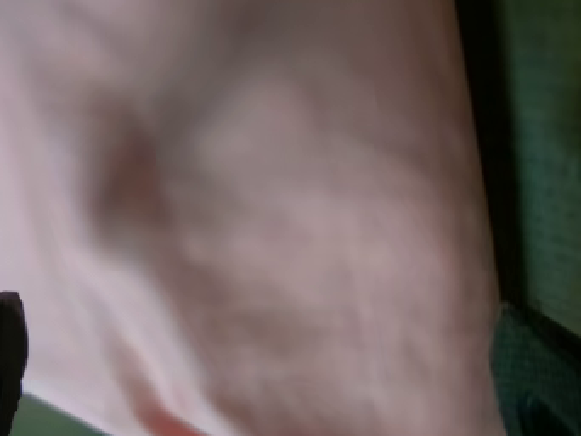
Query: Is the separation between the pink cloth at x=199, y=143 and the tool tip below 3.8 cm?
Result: Nope
